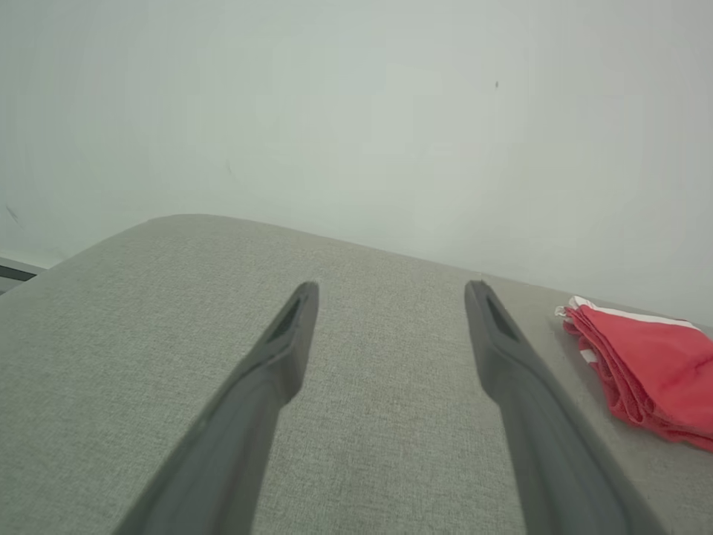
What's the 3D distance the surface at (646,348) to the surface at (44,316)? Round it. Around 50 cm.
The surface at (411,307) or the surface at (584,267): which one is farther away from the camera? The surface at (584,267).
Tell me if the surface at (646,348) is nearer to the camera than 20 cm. No.
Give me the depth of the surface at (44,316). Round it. Around 30 cm.
